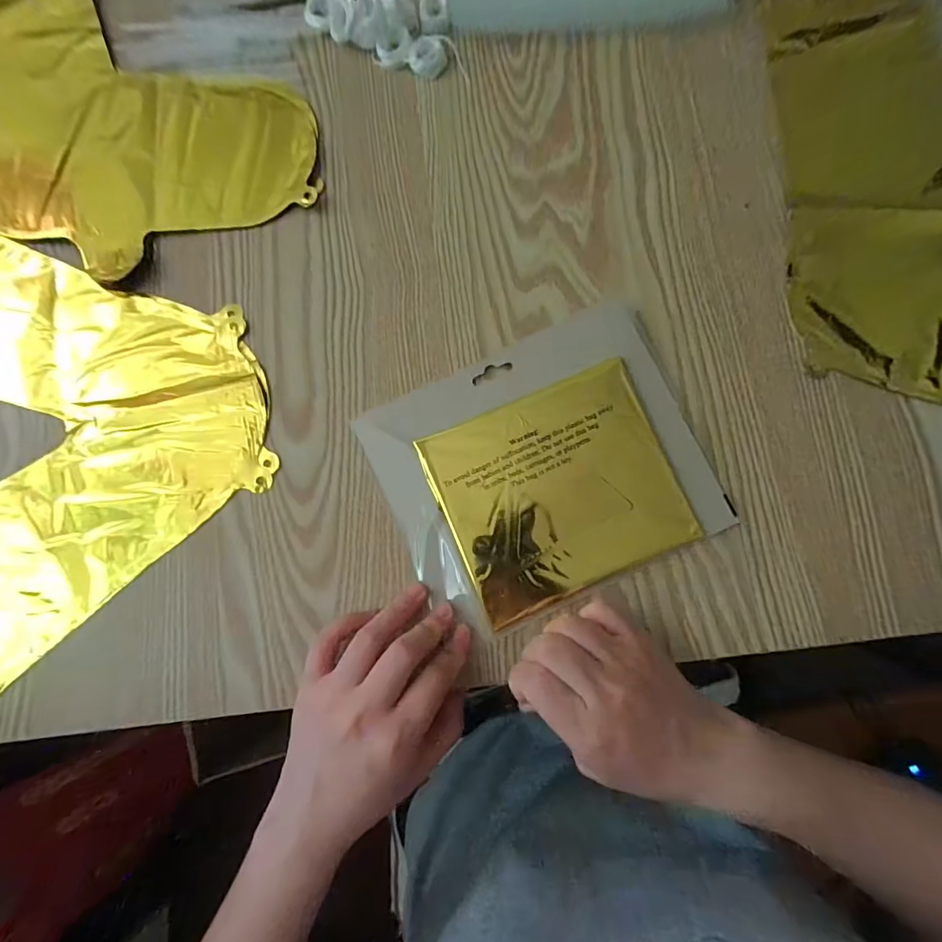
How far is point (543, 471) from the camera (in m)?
0.29
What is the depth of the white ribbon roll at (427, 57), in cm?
34.1
